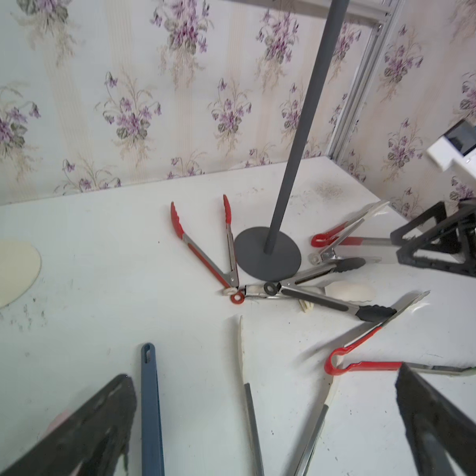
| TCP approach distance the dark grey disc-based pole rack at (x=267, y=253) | 39.4 centimetres |
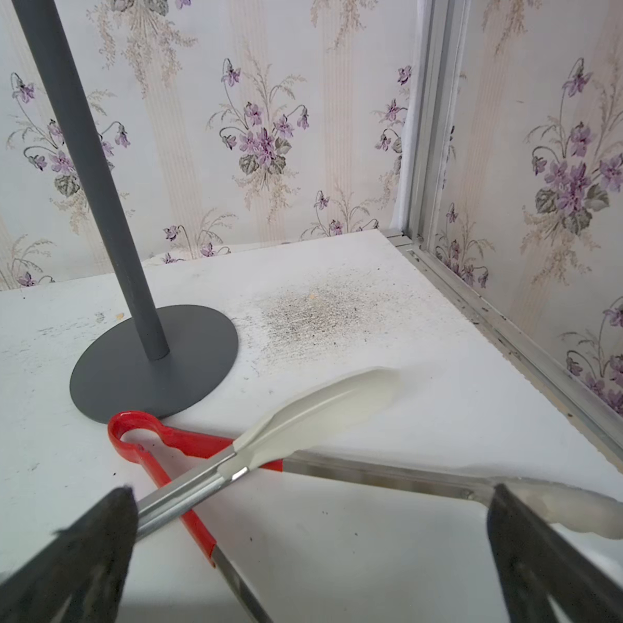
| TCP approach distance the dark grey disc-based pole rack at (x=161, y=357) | 19.4 centimetres |
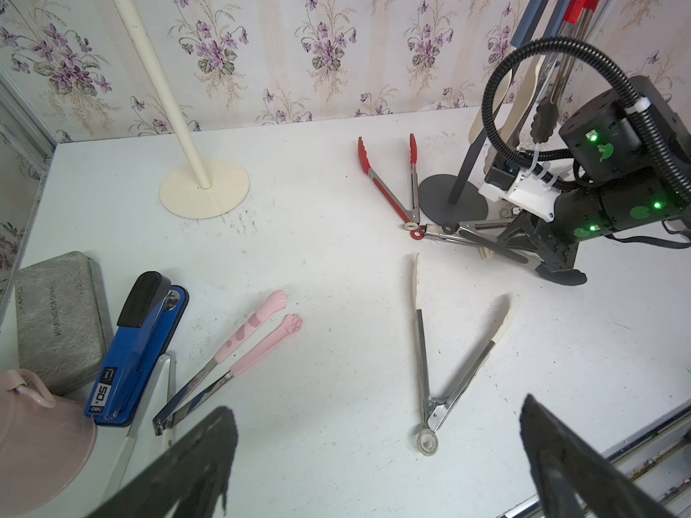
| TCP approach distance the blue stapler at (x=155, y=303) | 21.6 centimetres |
